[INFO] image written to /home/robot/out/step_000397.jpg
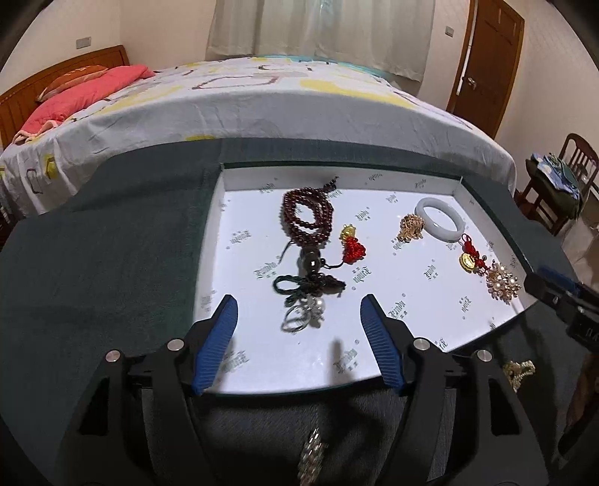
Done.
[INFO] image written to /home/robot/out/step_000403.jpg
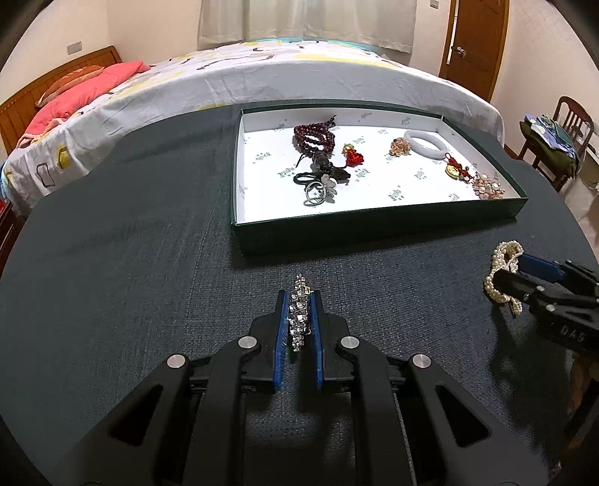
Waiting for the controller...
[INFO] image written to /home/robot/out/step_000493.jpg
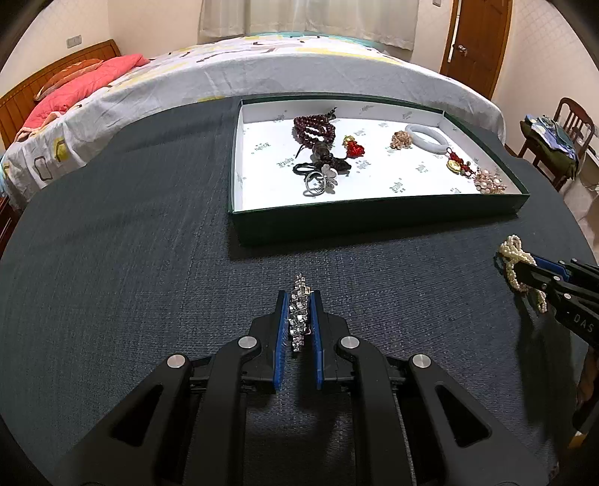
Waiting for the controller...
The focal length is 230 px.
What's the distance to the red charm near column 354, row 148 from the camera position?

Roughly 8.7 inches

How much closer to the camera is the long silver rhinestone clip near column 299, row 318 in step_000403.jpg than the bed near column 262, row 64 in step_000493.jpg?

10.1 inches

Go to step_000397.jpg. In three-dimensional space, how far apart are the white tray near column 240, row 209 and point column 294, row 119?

Roughly 10.0 inches

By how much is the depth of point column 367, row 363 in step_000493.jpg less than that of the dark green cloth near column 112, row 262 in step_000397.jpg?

3.9 inches

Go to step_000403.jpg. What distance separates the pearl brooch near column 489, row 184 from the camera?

Roughly 8.1 inches

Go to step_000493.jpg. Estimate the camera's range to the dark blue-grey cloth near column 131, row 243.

Roughly 6.0 inches

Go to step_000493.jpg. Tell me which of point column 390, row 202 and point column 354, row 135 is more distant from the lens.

Point column 354, row 135

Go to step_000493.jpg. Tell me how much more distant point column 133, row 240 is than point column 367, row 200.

Roughly 0.8 inches

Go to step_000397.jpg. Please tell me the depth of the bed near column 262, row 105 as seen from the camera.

Roughly 14.4 inches

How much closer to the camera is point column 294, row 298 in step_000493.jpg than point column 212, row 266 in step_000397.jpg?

1.8 inches

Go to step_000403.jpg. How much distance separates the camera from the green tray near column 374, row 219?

Roughly 5.8 inches

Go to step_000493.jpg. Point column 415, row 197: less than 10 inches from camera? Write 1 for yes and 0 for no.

1

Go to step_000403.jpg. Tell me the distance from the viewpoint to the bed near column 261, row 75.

Roughly 15.3 inches

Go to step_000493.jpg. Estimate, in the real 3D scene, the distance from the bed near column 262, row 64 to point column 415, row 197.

Roughly 17.3 inches

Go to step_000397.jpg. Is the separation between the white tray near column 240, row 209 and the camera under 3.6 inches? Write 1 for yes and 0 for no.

0

